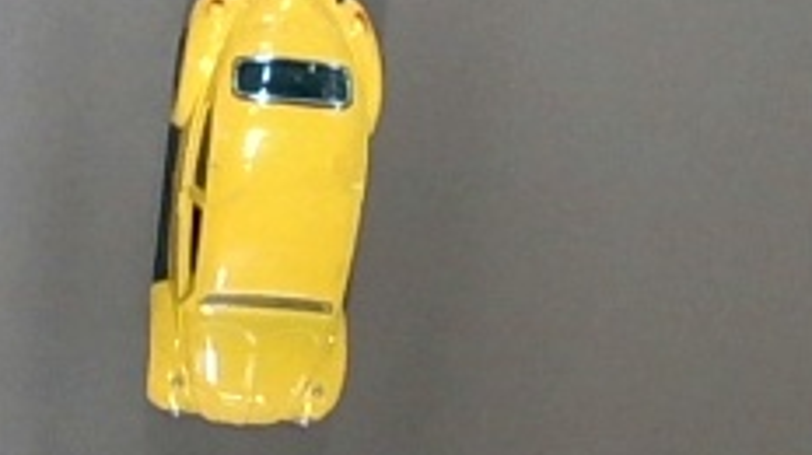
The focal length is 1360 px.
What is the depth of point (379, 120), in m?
0.33
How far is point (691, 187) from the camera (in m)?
0.34
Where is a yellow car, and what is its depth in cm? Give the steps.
Pixel: (281, 75)
Edges: (165, 190), (360, 212)
Span in the image = sqrt((360 - 165)^2 + (212 - 190)^2) = 196 px
Real span: about 4.5 cm
Distance = focal length * real span / span in the image = 1360 * 4.5 / 196 = 31.2 cm
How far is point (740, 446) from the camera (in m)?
0.36
